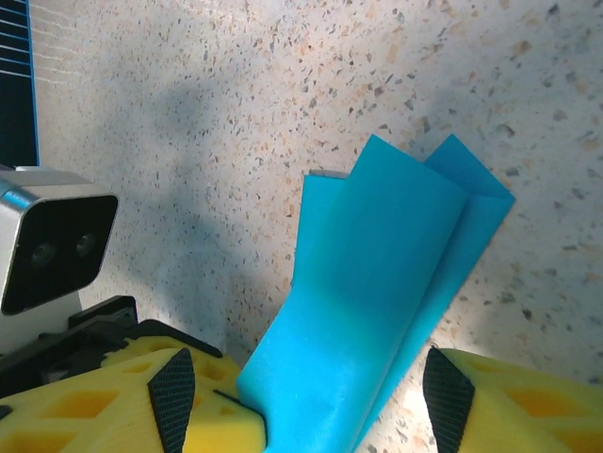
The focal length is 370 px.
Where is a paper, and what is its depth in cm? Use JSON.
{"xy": [392, 236], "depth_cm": 9.9}
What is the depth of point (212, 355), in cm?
15.6
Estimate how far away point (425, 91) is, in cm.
10.6
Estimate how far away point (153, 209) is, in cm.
24.6
